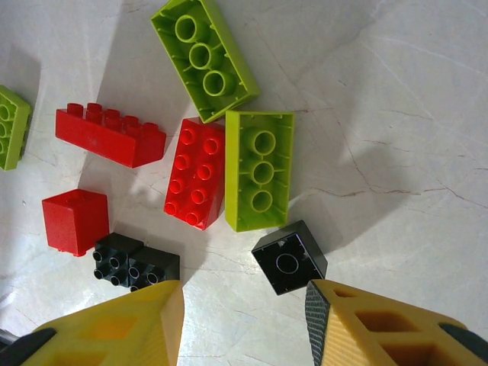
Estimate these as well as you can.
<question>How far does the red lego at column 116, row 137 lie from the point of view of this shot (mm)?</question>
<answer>178 mm</answer>
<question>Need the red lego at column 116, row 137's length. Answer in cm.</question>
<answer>7.0 cm</answer>
